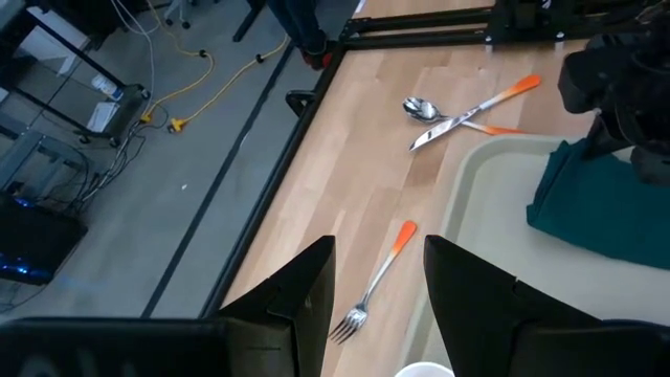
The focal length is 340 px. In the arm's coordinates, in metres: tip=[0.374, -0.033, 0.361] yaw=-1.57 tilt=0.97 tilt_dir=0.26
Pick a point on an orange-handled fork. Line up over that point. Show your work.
Orange-handled fork: at (379, 274)
Going straight down, the gripper lands at: (458, 365)
Gap right in the image ≈ -0.090 m
Gap up in the image ≈ 0.123 m
Image right, in the arm's axes = (cos(yaw), sin(yaw)) = (cos(-1.57), sin(-1.57)) = (0.001, -1.000)
Image up, in the arm's axes = (-sin(yaw), cos(yaw)) = (1.000, 0.001)
Move = gap right · image right + gap up · image up = -0.090 · (0.001, -1.000) + 0.123 · (1.000, 0.001) = (0.123, 0.090) m
Goal = tip + move = (0.374, -0.033) + (0.123, 0.090) = (0.497, 0.057) m
Distance to move = √(0.123² + 0.090²) = 0.152 m
Lined up before the move (within 0.02 m)? 0.152 ≥ 0.02, so no
